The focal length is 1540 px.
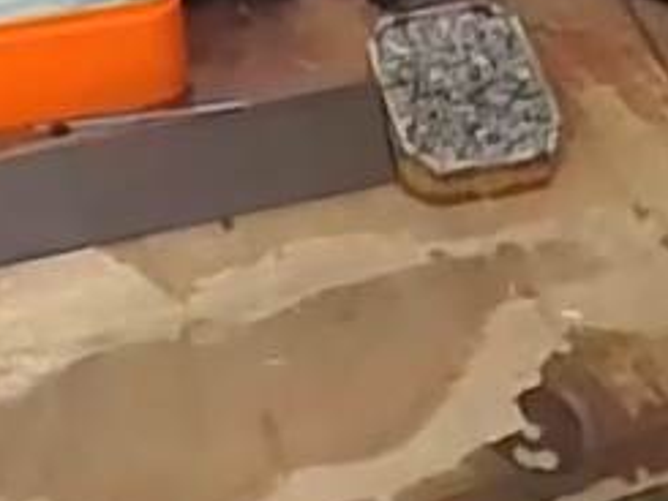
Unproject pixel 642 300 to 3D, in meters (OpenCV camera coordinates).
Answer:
(0.105, 0.017, 0.521)

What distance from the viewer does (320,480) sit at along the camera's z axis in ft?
1.575

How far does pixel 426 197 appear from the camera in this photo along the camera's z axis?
1.820 feet

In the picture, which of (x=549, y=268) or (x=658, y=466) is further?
(x=549, y=268)

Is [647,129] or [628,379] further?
[647,129]

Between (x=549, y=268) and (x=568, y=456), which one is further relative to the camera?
(x=549, y=268)

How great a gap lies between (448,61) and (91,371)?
17.8cm

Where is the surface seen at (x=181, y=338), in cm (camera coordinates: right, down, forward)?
(-5.1, 3.0, 51.7)

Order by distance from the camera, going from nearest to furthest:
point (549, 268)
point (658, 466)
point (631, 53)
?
point (658, 466) < point (549, 268) < point (631, 53)

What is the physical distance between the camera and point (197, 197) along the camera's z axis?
0.552m

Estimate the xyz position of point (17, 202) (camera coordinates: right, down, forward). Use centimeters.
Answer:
(-11.3, -1.7, 55.2)

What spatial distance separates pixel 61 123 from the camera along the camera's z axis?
0.584 metres

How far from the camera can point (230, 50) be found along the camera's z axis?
2.035ft

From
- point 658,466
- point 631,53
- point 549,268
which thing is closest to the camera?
point 658,466

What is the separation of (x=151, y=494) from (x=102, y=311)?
77 millimetres

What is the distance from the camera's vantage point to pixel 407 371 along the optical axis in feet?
1.671

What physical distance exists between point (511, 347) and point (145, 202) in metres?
0.142

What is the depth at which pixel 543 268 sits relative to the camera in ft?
1.755

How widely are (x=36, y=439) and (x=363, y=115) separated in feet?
0.538

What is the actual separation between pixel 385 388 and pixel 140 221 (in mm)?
113

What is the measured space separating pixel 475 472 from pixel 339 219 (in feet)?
0.387

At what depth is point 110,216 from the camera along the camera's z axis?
1.812ft

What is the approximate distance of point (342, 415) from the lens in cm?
49.9
